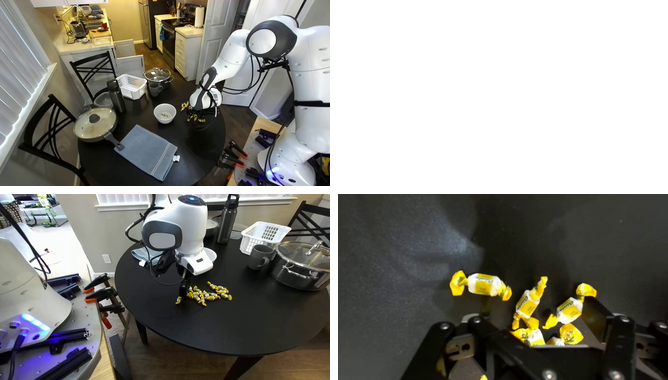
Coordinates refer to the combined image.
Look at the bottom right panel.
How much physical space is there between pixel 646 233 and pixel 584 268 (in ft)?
0.198

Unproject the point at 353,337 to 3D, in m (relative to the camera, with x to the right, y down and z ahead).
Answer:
(-0.137, 0.045, 0.172)

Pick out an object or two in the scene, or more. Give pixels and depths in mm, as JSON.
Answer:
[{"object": "candy", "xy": [528, 304], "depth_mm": 164}]

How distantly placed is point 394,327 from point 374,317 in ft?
0.061

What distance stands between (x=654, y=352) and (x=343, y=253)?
0.743 ft

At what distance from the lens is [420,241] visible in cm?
14.9

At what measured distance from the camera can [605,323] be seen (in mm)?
129

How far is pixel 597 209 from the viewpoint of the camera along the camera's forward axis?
155mm

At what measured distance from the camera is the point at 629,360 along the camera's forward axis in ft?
0.250

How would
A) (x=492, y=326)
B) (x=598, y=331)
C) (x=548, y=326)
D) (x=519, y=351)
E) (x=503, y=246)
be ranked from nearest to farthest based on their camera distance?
(x=519, y=351), (x=492, y=326), (x=598, y=331), (x=503, y=246), (x=548, y=326)

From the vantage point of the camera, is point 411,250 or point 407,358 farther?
point 407,358

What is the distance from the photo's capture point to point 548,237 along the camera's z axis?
15.9 cm

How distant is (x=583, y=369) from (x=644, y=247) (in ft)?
0.485

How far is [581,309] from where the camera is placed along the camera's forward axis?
168mm

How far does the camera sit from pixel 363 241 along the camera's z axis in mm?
145

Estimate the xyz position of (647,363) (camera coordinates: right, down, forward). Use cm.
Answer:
(8.7, 4.6, 11.5)

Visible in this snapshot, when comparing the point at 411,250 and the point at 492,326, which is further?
the point at 411,250

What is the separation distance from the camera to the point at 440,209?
0.143 m
